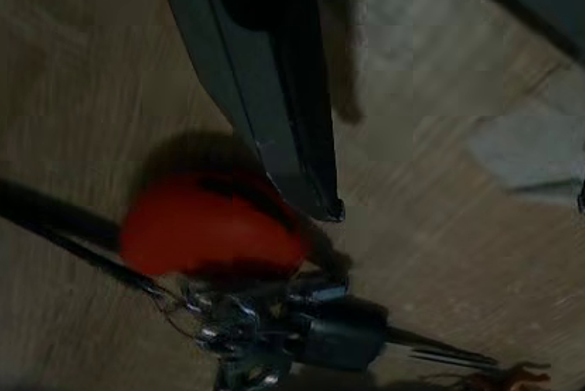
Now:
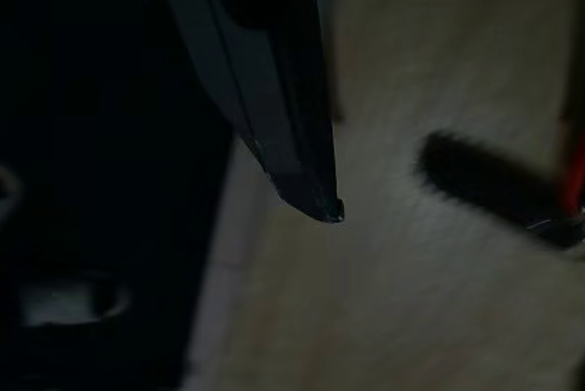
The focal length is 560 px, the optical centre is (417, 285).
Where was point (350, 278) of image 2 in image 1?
out of view
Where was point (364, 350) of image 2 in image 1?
[37, 322]
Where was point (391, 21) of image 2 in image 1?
out of view
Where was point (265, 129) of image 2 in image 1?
on the gripper
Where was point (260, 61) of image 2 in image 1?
on the gripper
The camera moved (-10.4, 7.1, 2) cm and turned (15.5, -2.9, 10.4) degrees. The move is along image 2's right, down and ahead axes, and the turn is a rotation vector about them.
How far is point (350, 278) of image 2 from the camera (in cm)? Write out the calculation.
In image 1: out of view, so can't triangulate
Depth ≈ 15.8 cm
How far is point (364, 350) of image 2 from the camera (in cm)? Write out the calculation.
In image 1: (37, 322)
Lens distortion: too large to triangulate
Depth ≈ 17.6 cm
